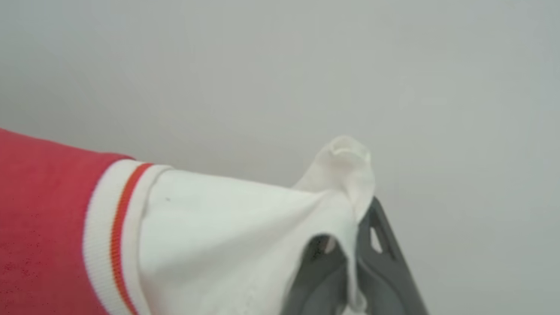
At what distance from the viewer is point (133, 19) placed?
37.9 cm

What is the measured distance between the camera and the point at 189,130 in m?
0.403

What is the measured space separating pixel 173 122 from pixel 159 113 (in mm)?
15

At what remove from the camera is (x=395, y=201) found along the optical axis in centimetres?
38.3

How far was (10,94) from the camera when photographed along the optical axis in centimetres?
43.0

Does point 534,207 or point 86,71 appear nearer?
point 534,207

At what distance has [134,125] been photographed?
41.3 centimetres

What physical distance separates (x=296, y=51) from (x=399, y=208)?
0.637 ft

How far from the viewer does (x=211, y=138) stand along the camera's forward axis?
402mm

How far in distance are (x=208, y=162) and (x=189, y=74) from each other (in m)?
0.091

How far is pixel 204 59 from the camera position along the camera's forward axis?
377 millimetres

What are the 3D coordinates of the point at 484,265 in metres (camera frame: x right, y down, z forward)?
(0.236, 0.125, 0.384)

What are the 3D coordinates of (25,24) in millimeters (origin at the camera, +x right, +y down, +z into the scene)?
(-243, -127, 402)

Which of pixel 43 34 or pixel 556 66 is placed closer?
pixel 556 66

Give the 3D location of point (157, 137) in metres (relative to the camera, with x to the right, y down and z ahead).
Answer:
(-0.125, -0.020, 0.412)

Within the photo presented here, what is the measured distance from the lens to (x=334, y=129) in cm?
37.2

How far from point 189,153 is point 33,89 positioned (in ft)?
0.552

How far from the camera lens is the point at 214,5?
0.360m

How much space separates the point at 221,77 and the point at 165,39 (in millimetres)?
60

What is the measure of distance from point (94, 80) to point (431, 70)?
333 mm

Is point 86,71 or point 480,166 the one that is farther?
point 86,71
